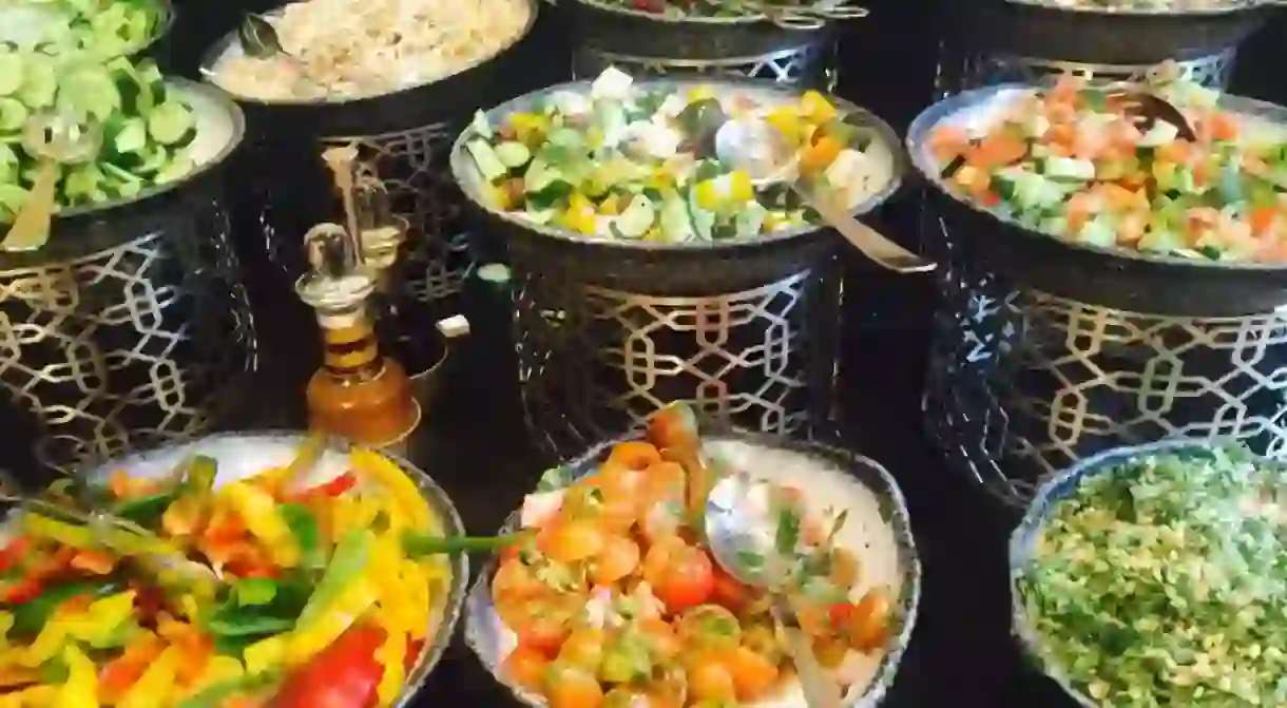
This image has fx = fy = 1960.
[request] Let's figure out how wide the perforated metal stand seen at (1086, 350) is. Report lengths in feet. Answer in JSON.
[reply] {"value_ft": 1.0}
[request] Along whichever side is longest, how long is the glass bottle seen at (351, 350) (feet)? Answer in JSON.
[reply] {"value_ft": 0.6}
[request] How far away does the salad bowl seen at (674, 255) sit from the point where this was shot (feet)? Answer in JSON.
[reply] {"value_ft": 4.4}
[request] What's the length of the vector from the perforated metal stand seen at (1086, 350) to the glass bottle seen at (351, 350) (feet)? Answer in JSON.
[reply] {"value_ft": 1.8}
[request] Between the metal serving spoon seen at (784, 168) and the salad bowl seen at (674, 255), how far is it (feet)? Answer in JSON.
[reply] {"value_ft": 0.5}
